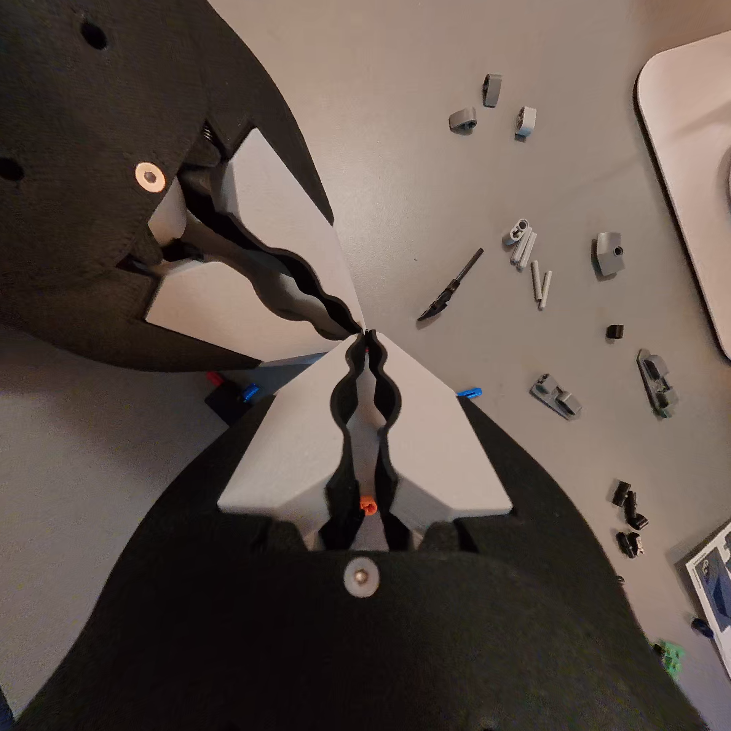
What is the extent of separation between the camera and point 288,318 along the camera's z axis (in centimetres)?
12.0

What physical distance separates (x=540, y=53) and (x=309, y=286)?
22.2cm

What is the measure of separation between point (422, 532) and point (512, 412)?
0.467 feet

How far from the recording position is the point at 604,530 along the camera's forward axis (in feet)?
0.66

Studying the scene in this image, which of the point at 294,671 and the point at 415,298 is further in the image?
the point at 415,298

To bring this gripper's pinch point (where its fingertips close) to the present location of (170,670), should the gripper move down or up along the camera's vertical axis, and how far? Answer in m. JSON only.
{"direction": "down", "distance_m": 0.055}

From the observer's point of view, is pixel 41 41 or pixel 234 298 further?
pixel 234 298

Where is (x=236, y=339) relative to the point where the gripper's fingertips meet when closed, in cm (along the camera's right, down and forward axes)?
(-4.4, 0.6, -4.8)

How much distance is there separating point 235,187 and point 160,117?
22mm

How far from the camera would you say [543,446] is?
194mm

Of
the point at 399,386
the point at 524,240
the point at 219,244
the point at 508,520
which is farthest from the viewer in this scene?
the point at 524,240

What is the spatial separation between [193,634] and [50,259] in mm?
76

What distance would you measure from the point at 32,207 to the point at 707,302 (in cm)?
33.7

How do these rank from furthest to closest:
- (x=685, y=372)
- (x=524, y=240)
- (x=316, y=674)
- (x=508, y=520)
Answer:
(x=685, y=372) > (x=524, y=240) > (x=508, y=520) > (x=316, y=674)

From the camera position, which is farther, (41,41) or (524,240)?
(524,240)

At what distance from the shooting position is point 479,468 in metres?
0.07

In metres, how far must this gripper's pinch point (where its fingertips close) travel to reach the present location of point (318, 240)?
0.05

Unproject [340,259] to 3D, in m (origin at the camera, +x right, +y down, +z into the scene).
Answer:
(-0.010, -0.044, 0.128)

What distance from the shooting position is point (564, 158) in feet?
0.65

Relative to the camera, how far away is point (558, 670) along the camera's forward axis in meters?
0.04

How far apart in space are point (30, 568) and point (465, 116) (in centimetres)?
32.6

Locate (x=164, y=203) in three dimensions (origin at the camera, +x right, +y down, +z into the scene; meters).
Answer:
(-0.063, -0.051, 0.096)

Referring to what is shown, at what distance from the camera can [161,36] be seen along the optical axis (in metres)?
0.07

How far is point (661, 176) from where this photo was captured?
0.21 metres

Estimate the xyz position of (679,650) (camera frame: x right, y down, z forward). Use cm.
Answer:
(21.1, 19.2, 20.6)

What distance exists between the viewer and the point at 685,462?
0.696 feet

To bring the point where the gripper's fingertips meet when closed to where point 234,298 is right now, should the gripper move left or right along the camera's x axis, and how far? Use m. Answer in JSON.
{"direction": "left", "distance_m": 0.043}
